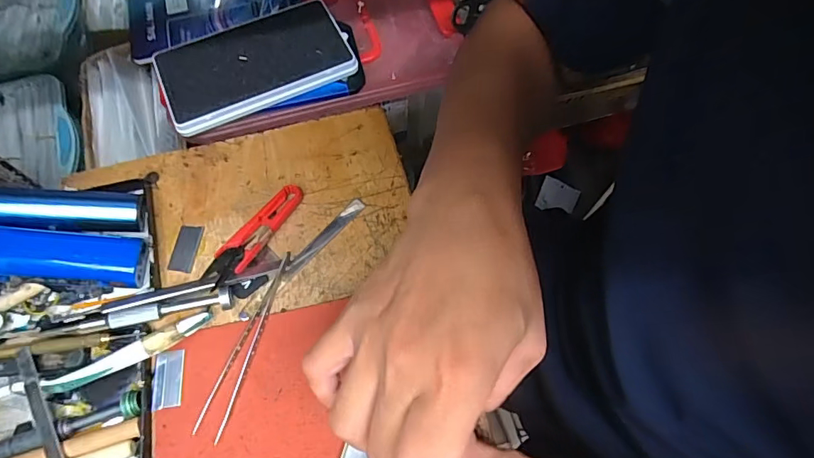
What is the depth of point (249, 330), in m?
0.327
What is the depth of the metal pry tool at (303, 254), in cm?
36.0
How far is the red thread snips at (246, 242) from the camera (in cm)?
36.3
